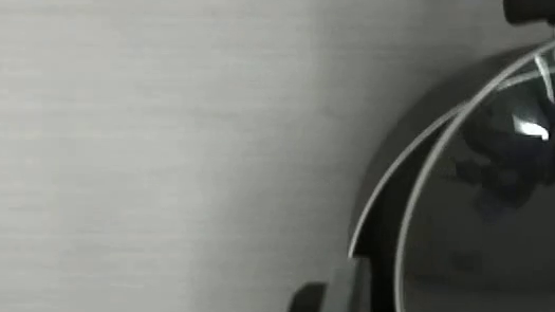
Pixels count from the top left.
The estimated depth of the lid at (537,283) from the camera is 0.352 metres.
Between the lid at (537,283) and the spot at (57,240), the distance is 0.295 metres.
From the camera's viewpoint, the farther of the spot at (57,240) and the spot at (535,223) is the spot at (57,240).
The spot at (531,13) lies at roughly 0.362 metres from the camera.
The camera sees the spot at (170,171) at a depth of 0.482 metres.
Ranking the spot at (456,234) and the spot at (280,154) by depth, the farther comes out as the spot at (280,154).
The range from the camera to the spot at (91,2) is 0.465 metres.
